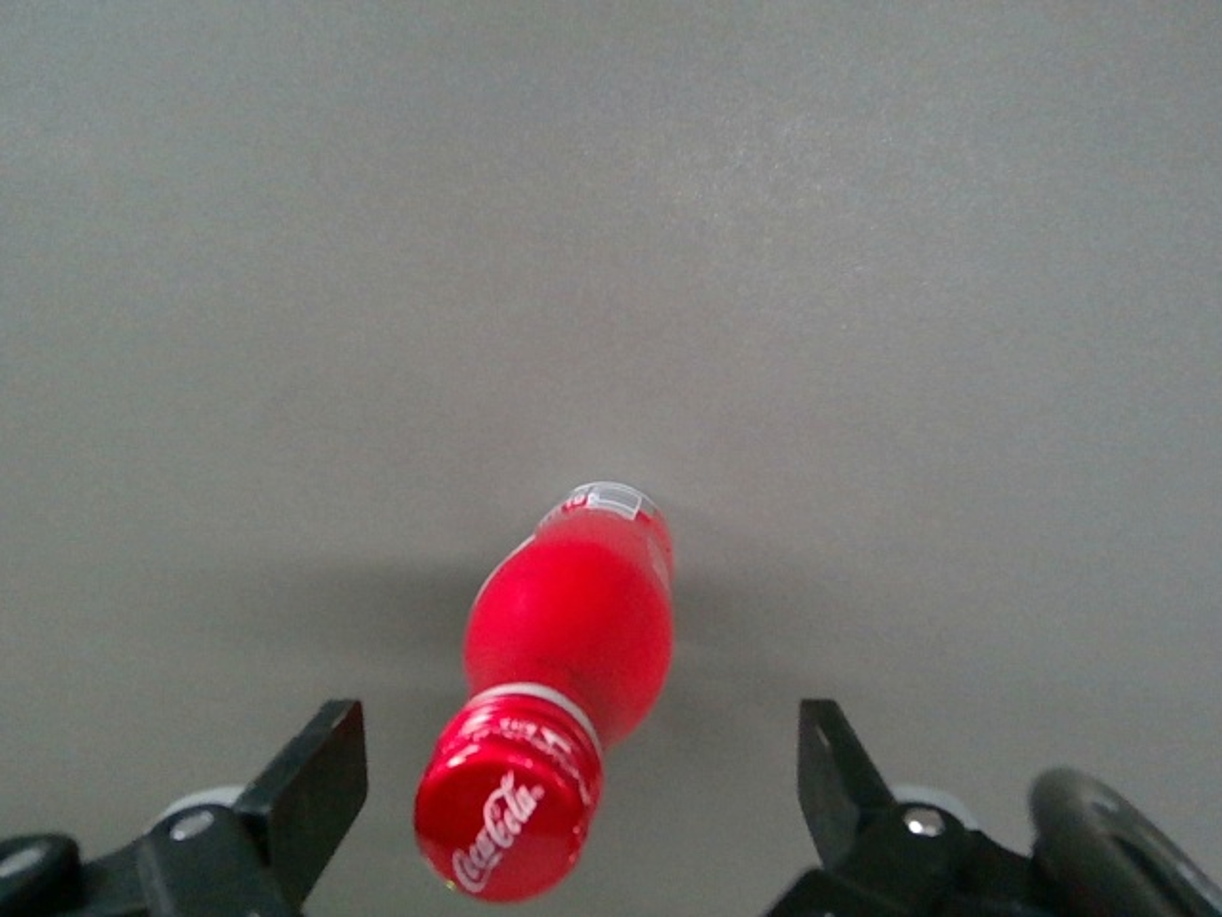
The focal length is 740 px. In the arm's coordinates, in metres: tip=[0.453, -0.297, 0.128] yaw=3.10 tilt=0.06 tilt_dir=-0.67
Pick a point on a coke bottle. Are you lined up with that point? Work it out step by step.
Coke bottle: pixel (569, 650)
Where the gripper would land: (573, 712)
Offset right in the image: about 0.002 m
Offset up in the image: about 0.020 m
Image right, in the arm's axes = (cos(yaw), sin(yaw)) = (cos(3.10), sin(3.10)) = (-0.999, 0.042)
Image up, in the arm's axes = (-sin(yaw), cos(yaw)) = (-0.042, -0.999)
Move = offset right * image right + offset up * image up = 0.002 * (-0.999, 0.042) + 0.020 * (-0.042, -0.999) = (-0.003, -0.020) m
New position = tip + move = (0.453, -0.297) + (-0.003, -0.020) = (0.450, -0.317) m
Distance to move = sqrt((-0.003)^2 + (-0.020)^2) = 0.02022 m
Lined up (within 0.02 m)? 0.02022 >= 0.02, so no
